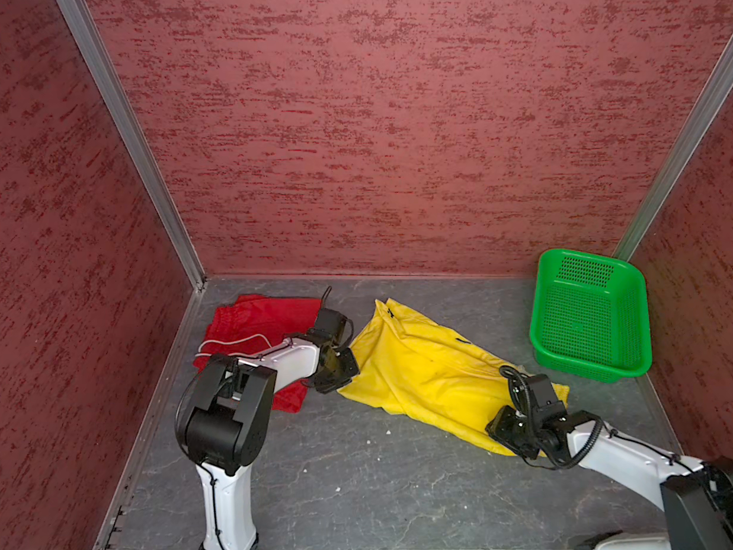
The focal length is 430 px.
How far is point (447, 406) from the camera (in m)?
0.97
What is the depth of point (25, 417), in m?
0.67
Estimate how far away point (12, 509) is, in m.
0.64
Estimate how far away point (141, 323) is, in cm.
100.1
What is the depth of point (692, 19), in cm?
78.2
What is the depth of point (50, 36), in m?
0.72
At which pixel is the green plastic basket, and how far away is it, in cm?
(591, 319), 113.7 cm
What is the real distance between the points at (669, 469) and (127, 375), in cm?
99.0
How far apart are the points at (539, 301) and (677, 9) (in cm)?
60.7
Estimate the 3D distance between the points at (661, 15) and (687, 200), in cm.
38.5
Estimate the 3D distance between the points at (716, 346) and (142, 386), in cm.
125.3
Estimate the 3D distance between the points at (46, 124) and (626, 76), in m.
1.06
